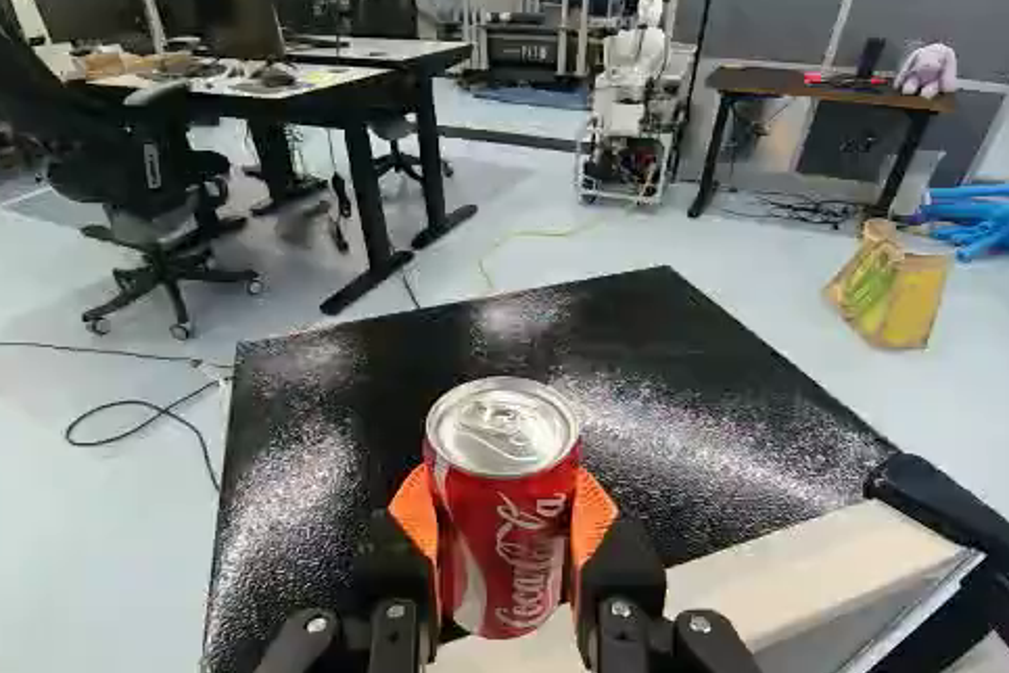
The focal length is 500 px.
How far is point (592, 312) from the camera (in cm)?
50.5
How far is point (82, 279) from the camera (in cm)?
226.4
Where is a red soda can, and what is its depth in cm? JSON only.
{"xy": [502, 435], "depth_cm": 17.2}
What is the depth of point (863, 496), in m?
0.329
